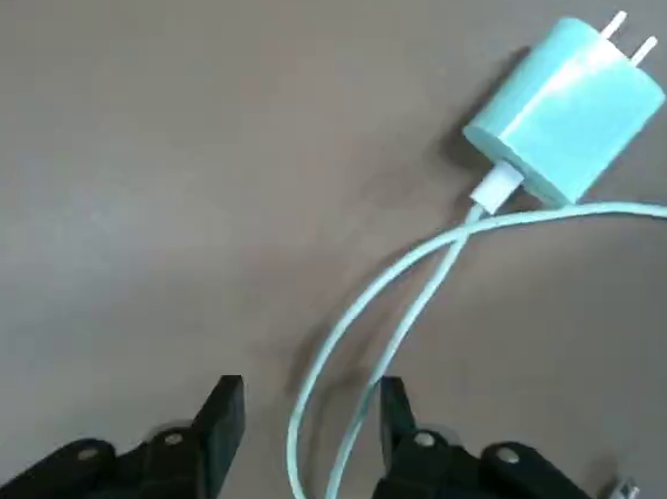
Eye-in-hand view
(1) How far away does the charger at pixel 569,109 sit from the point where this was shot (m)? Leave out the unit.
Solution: 0.137
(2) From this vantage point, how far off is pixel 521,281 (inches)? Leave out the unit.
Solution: 6.7
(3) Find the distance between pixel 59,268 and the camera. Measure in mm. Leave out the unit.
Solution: 180
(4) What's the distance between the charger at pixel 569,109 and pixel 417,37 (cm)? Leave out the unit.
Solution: 5.8
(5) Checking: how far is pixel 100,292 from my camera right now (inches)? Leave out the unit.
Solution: 7.1
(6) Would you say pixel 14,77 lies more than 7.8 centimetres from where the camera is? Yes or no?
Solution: yes
